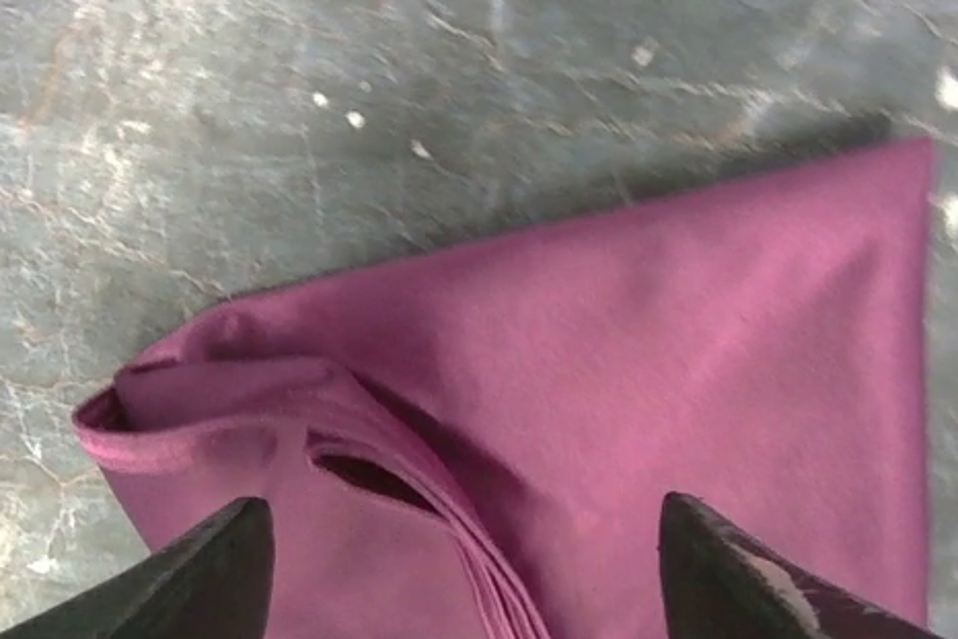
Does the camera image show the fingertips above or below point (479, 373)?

The fingertips appear below point (479, 373) in the camera image.

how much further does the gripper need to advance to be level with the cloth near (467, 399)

Estimated 4.4 cm.

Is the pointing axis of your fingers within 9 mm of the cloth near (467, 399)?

No

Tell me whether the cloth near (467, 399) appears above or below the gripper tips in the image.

The cloth near (467, 399) appears above the gripper tips in the image.

